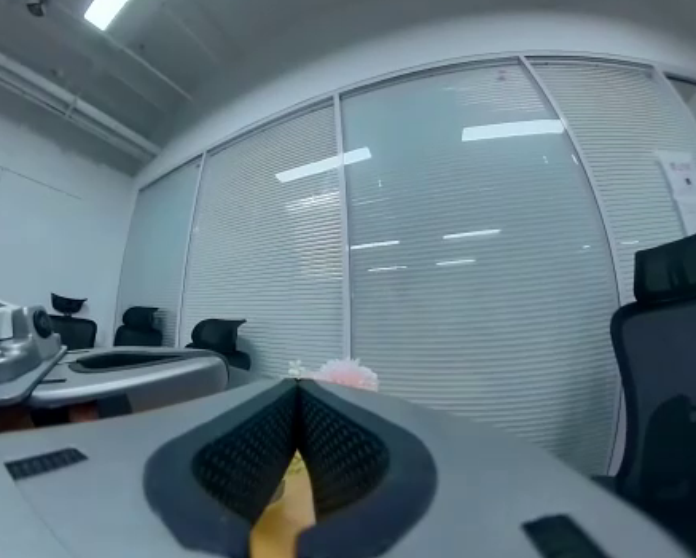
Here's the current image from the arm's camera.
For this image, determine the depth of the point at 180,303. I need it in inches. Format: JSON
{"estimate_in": 50.5}
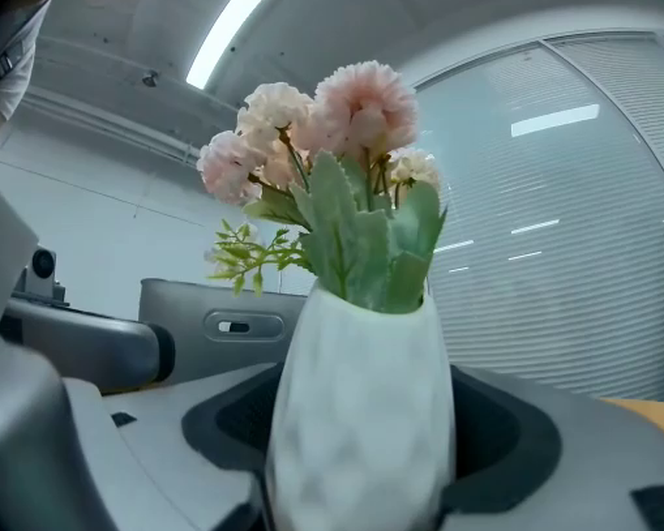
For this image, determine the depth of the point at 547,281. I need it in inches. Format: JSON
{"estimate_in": 15.2}
